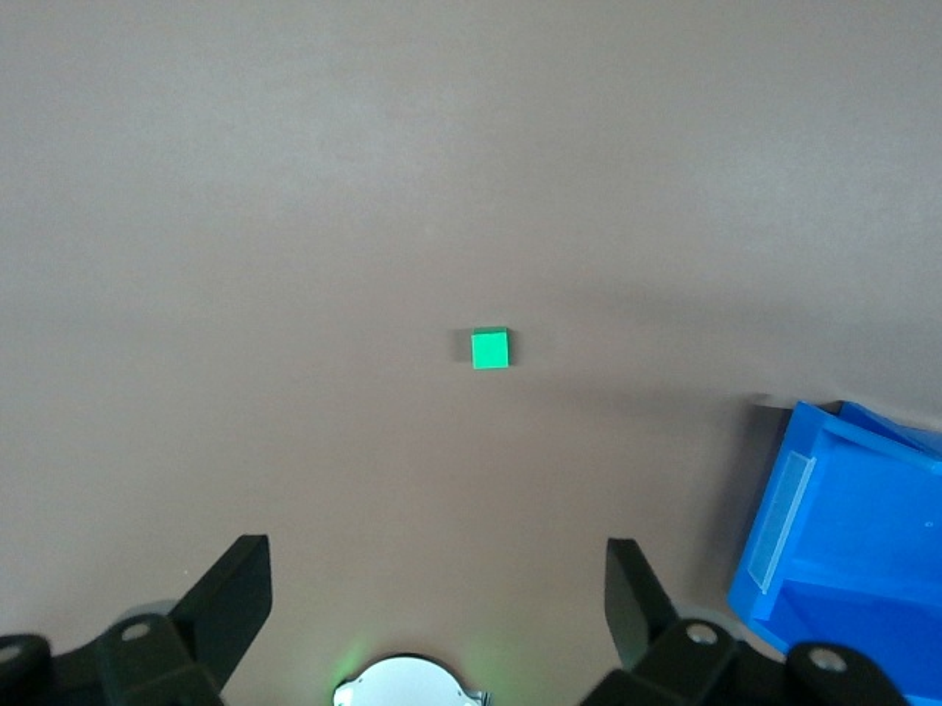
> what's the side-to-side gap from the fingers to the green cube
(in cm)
right by 2.4 cm
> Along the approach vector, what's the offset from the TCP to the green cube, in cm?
about 41.1 cm
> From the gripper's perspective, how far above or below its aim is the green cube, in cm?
up by 4.4 cm
